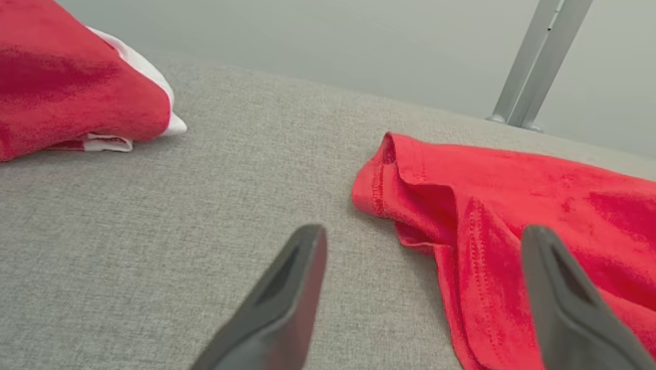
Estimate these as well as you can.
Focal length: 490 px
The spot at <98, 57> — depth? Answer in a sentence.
In camera coordinates, the spot at <98, 57> has a depth of 0.253m.
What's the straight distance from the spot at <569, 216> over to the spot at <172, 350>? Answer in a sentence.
A straight line from the spot at <569, 216> to the spot at <172, 350> would be 0.211m long.
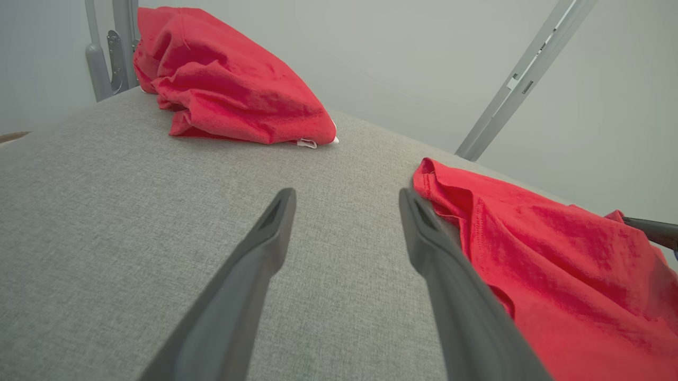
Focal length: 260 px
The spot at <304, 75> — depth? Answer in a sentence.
In camera coordinates, the spot at <304, 75> has a depth of 0.697m.
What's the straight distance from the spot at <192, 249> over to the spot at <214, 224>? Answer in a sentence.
A straight line from the spot at <192, 249> to the spot at <214, 224> would be 0.024m long.
